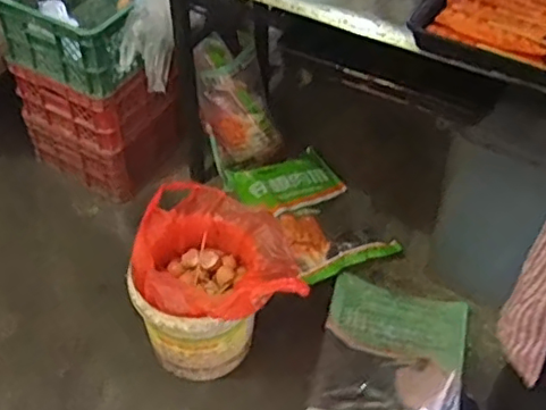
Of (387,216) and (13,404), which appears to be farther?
(387,216)

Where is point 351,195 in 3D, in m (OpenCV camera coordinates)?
(0.213, -0.026, 1.795)

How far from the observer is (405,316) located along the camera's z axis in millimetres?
1467

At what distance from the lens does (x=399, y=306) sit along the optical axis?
4.890 ft

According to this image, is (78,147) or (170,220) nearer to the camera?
(170,220)

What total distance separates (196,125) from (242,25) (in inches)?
11.20

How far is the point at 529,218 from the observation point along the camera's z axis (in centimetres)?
132.3

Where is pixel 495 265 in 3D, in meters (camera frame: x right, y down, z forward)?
(0.494, 0.133, 1.486)

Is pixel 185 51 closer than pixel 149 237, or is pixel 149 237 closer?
pixel 149 237

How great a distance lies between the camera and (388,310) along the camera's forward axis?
4.875ft

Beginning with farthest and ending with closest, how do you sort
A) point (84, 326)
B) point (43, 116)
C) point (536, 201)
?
point (43, 116) > point (84, 326) > point (536, 201)

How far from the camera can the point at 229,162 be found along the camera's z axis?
1761 mm

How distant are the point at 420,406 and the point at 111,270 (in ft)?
2.617

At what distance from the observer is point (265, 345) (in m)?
1.427

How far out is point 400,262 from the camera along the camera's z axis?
1.682 metres

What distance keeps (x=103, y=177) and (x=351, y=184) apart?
0.663 m

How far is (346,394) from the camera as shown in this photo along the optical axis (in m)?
1.291

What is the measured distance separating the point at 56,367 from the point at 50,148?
601 millimetres

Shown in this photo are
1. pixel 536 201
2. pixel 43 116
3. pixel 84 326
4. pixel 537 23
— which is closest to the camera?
pixel 537 23

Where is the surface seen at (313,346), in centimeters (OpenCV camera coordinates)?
(8.6, 30.1, 141.3)

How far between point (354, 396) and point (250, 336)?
0.852 feet

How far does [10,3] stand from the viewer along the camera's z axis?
140.4 centimetres

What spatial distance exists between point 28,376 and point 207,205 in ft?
1.736
